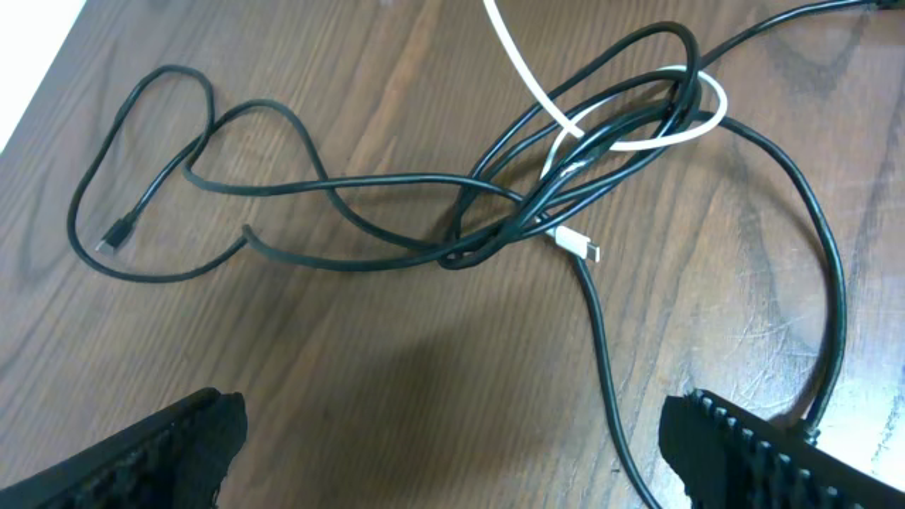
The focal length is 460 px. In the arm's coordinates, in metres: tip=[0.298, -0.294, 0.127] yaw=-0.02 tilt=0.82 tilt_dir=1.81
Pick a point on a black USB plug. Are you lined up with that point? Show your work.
Black USB plug: at (118, 233)
Where the gripper would land if lowered straight down: (526, 414)
Gap right in the image ≈ -0.275 m
Gap up in the image ≈ 0.114 m
Image right, in the arm's axes = (cos(yaw), sin(yaw)) = (cos(-0.02), sin(-0.02)) = (1.000, -0.020)
Image up, in the arm's axes = (-sin(yaw), cos(yaw)) = (0.020, 1.000)
Move = gap right × image right + gap up × image up = -0.275 × (1.000, -0.020) + 0.114 × (0.020, 1.000) = (-0.273, 0.120) m
New position = tip + move = (0.298, -0.294) + (-0.273, 0.120) = (0.025, -0.174) m
Distance to move = √((-0.273)² + 0.120²) = 0.298 m
Lined up (within 0.02 m)? 0.298 ≥ 0.02, so no
